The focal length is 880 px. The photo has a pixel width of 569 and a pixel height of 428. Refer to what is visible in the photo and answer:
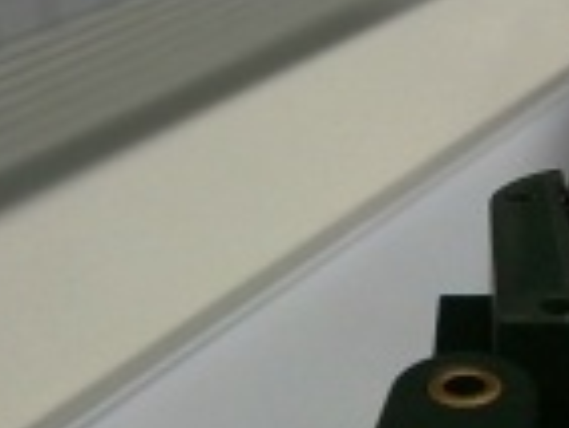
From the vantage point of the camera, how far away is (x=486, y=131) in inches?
12.80

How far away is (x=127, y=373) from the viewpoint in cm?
25.0

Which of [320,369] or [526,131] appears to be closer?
[320,369]

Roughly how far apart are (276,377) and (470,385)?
18.5 cm

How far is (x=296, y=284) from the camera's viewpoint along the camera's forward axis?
0.917ft

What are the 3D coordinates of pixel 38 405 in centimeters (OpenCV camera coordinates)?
(-6.0, 4.9, 23.9)

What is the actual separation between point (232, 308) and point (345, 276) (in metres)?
0.038

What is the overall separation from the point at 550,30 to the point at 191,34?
0.151 meters

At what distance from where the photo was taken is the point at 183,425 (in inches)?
9.62

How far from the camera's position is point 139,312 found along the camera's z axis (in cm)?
26.0

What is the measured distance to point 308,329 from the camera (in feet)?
0.877

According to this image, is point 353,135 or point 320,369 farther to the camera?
point 353,135

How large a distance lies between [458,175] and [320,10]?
10.6cm

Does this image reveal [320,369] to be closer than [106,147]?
Yes

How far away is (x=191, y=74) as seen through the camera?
1.131 ft

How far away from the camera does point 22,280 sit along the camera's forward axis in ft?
0.887

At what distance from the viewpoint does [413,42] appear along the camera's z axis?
0.361 m

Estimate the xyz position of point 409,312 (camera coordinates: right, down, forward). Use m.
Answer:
(0.039, 0.031, 0.269)

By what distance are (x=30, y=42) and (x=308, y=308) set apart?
6.49 inches

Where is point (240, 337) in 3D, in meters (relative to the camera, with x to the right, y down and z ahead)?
(-0.012, 0.036, 0.266)

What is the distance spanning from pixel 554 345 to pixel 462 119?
0.841ft
